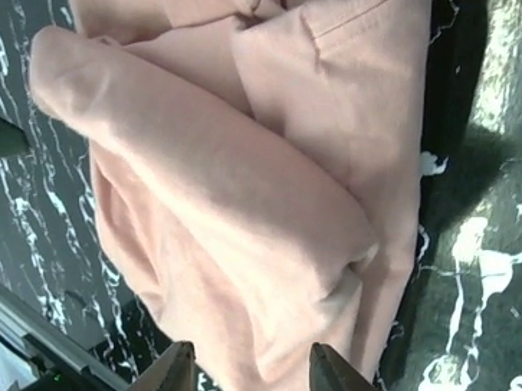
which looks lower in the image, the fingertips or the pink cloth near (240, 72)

The fingertips

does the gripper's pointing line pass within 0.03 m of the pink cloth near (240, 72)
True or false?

True

